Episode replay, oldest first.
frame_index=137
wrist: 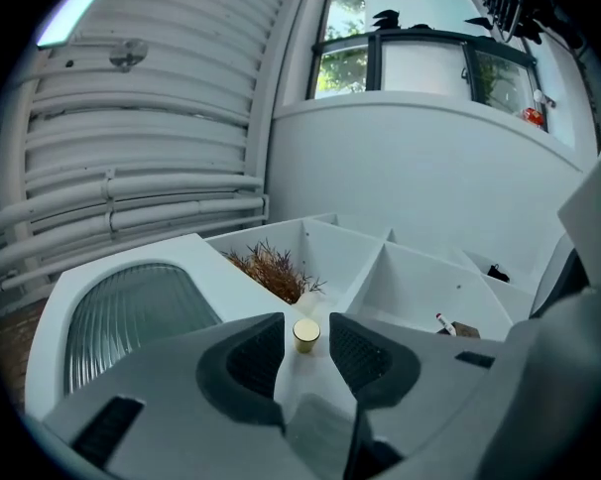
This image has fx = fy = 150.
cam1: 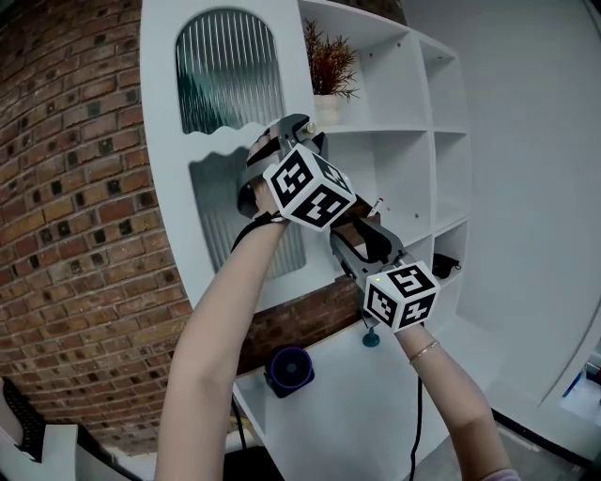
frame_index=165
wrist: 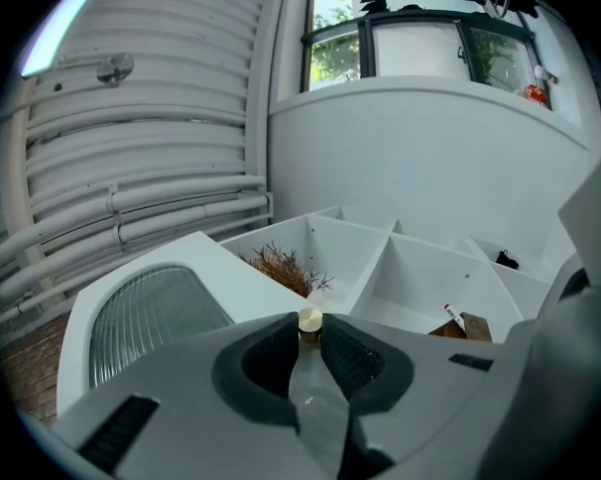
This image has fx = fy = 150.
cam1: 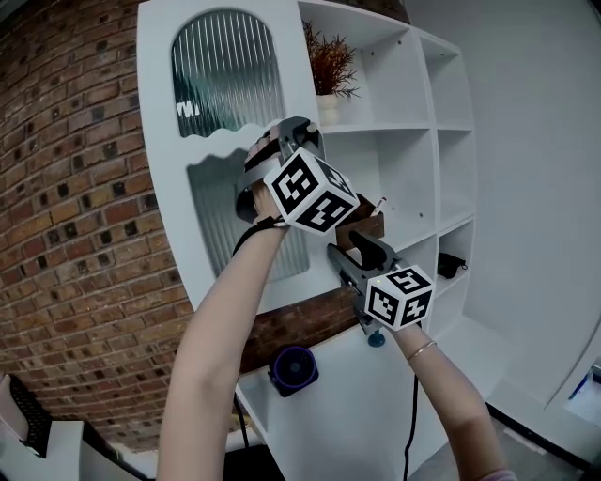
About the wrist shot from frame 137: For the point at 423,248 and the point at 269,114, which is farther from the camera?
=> Farther: the point at 269,114
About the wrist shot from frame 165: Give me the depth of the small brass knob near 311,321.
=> Around 10.4 centimeters.
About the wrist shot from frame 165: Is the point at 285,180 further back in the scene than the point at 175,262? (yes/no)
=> Yes
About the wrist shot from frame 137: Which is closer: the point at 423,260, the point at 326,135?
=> Should be the point at 423,260.
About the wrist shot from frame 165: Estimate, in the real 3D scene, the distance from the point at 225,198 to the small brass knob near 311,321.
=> About 142.0 centimeters.
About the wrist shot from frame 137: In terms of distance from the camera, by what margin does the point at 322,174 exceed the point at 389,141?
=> Estimated 31.9 centimeters.
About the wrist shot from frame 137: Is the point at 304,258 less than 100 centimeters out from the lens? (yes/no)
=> Yes
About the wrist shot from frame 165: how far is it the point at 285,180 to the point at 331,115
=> Around 62.5 centimeters, point to point.
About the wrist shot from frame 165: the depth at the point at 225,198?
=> The depth is 126.4 centimeters.
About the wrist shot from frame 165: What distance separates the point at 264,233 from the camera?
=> It's 44.2 centimeters away.
